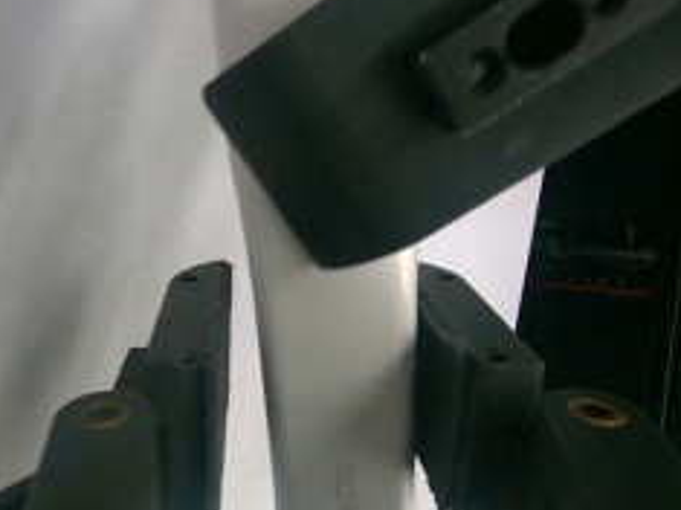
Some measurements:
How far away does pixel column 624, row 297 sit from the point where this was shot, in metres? 1.898 metres
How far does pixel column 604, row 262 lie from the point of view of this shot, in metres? 1.975 metres
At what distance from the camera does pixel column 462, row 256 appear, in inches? 13.2 inches
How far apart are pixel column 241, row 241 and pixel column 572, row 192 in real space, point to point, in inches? 63.2 inches
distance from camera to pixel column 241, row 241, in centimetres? 16.0 centimetres
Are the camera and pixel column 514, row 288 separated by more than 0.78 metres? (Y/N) N
